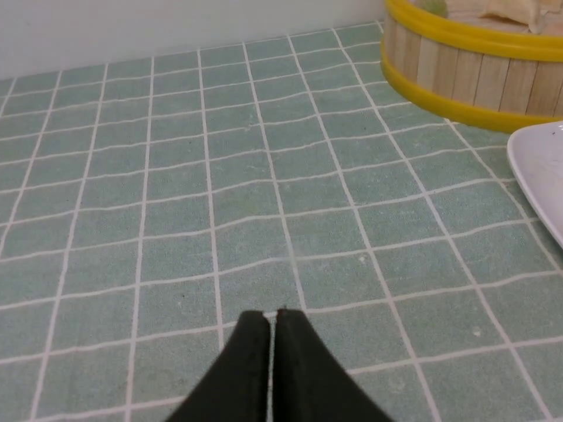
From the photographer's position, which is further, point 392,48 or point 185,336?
point 392,48

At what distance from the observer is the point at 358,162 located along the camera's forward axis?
1.278ft

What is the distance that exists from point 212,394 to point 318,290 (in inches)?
8.80

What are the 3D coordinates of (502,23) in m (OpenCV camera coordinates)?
(0.189, -0.161, 0.467)

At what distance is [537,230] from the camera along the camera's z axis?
323mm

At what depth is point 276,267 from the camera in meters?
0.315

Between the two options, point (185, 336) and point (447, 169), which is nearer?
point (185, 336)

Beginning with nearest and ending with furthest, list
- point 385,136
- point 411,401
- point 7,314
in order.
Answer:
point 411,401
point 7,314
point 385,136

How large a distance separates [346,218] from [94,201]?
0.589 ft

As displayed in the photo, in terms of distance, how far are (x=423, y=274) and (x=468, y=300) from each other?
1.10 inches

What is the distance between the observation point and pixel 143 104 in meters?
0.482

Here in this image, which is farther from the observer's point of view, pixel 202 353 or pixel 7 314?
pixel 7 314

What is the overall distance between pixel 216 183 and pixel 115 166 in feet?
0.287

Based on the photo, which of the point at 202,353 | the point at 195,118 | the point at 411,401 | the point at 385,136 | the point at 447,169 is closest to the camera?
the point at 411,401

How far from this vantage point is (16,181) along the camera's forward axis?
0.403 m

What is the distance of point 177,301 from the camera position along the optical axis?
0.988ft

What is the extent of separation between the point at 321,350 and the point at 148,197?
0.303 meters

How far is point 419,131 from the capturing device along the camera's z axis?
41.2 centimetres

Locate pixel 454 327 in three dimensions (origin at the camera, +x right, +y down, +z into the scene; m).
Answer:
(0.089, 0.060, 0.276)

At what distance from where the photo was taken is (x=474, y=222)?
0.333 metres

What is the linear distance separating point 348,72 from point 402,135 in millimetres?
115

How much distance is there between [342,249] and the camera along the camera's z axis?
323 mm

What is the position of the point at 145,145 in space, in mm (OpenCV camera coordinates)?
(-112, -54, 431)
